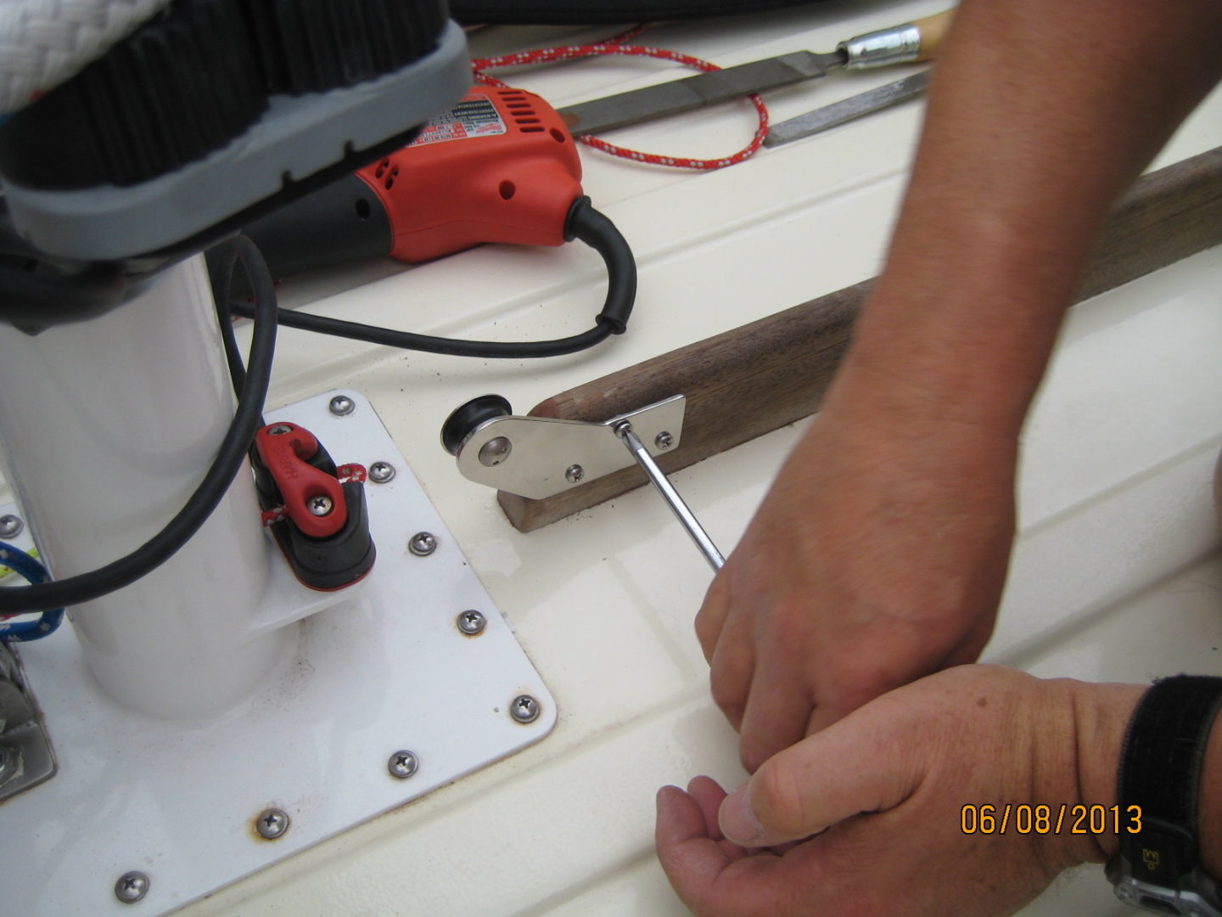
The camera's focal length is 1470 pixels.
1. Give an estimate of the overall length of the metal plate @ (566, 449).
In real life, the metal plate @ (566, 449) is about 10.5 centimetres long.
2. Looking at the picture, what's the actual width of the red power drill?
The span of the red power drill from edge to edge is 6.8 centimetres.
3. Exceeds 8 centimetres in width: the metal plate @ (566, 449)? Return a boolean.
False
